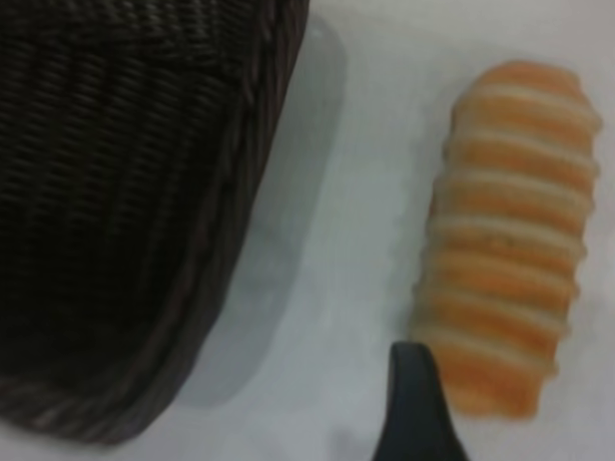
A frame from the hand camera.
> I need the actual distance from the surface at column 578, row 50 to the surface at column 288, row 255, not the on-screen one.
~17.7 cm.
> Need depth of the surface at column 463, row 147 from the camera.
~25.7 cm.
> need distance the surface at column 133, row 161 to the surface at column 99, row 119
~3.0 cm.
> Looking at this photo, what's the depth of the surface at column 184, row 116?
~31.8 cm.
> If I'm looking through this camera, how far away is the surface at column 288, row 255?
~29.9 cm.
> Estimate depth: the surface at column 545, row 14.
~31.3 cm.
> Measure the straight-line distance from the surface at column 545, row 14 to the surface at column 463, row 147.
~10.8 cm.
